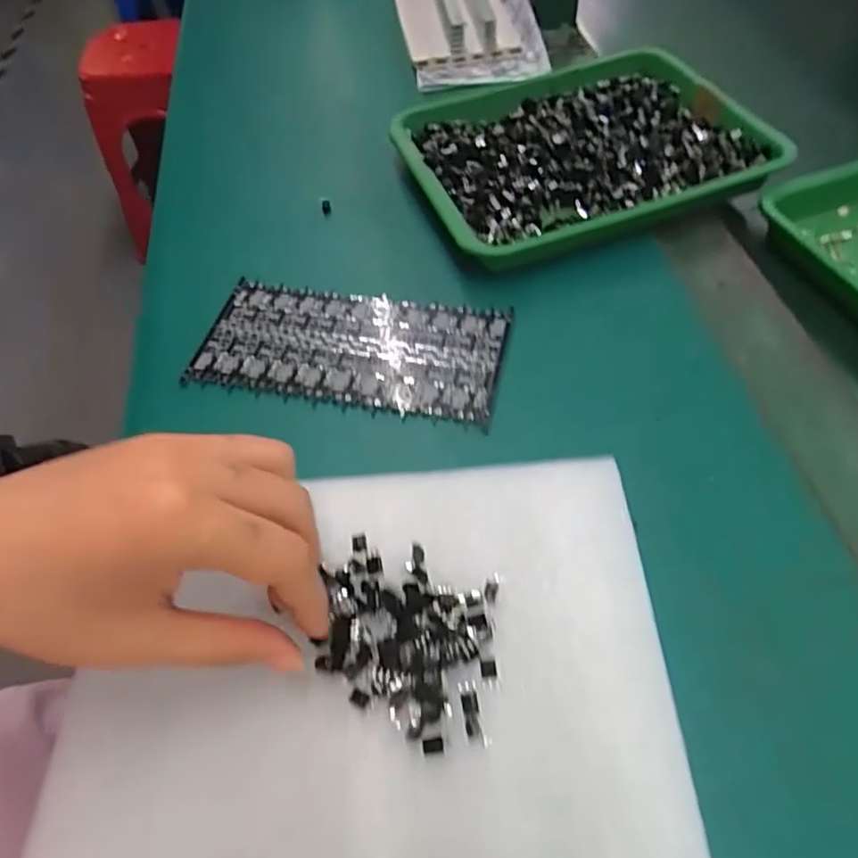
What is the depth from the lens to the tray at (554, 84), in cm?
40.3
